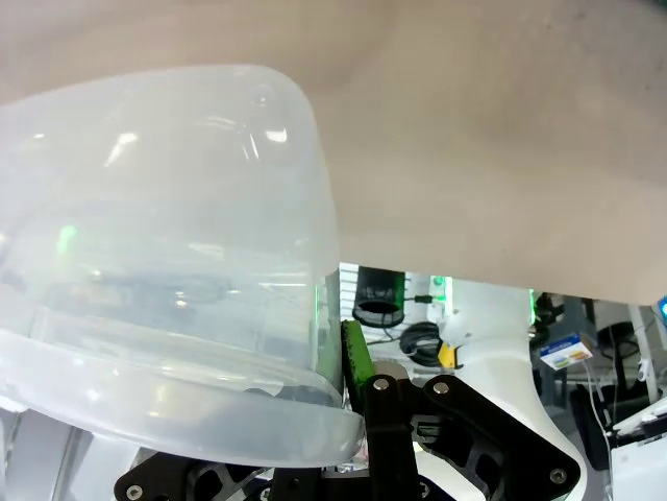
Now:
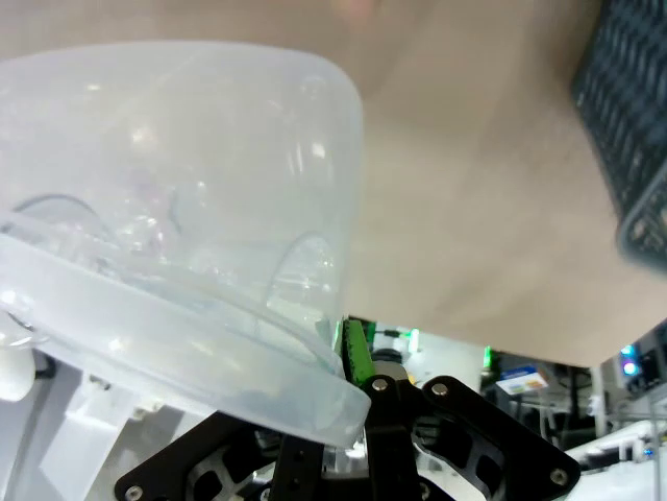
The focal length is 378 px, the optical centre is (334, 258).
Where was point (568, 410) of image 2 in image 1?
[615, 383]
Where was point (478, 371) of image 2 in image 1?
[525, 332]
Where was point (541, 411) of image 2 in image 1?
[588, 386]
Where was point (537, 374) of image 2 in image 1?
[581, 343]
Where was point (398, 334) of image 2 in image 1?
[431, 299]
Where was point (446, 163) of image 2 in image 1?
[448, 33]
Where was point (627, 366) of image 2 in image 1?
out of view
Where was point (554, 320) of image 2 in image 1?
[607, 243]
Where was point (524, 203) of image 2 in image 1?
[549, 77]
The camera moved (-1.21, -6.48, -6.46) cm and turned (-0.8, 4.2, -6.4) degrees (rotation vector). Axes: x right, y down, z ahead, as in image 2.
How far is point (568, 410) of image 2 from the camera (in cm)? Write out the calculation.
Match in image 1: (615, 383)
Lens distortion: too large to triangulate
Depth by eye ≈ 206.4 cm
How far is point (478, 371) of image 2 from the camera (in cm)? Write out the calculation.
Match in image 1: (525, 332)
Lens distortion: too large to triangulate
Depth by eye ≈ 56.4 cm
